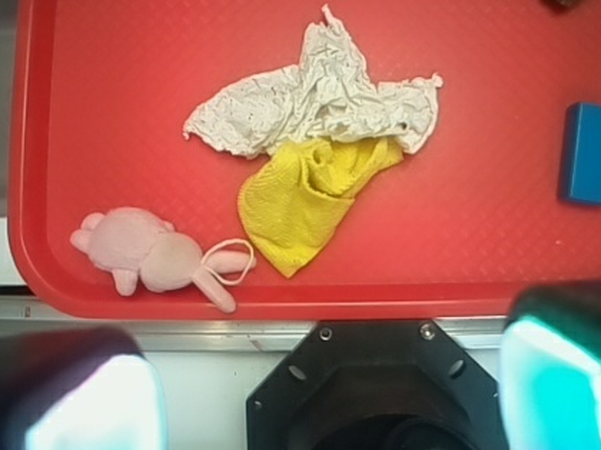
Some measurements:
1. From the camera, how far is the blue block @ x=588, y=153? Round it.
Approximately 29 centimetres
2. Could you check if the tray @ x=118, y=12 is closer to the camera than 10 centimetres? (yes/no)
No
3. Quick sanity check: point x=331, y=113 more than 20 centimetres out from the camera? (yes/no)
Yes
4. What's the depth of point x=72, y=313 in this frame? Round it.
Approximately 31 centimetres
5. How far back from the lens is point x=557, y=60? Round it.
Approximately 30 centimetres
6. how far away is the tray @ x=118, y=12 from the blue block @ x=588, y=153
Round it.
Approximately 33 centimetres
7. So how far away from us is point x=495, y=206 in this picture? Round it.
Approximately 30 centimetres
